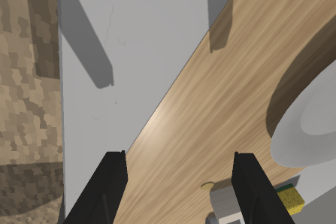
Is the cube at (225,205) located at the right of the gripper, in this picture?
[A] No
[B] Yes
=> [B]
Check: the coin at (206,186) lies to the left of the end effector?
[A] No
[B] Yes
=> [A]
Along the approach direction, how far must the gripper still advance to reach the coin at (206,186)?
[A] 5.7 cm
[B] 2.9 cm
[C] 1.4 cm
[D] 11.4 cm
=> [D]
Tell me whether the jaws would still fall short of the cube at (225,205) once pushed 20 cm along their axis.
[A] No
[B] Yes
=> [A]
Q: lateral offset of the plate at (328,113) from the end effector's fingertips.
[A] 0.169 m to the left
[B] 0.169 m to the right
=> [B]
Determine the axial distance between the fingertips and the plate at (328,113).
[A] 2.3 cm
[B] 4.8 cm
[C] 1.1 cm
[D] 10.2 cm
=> [D]
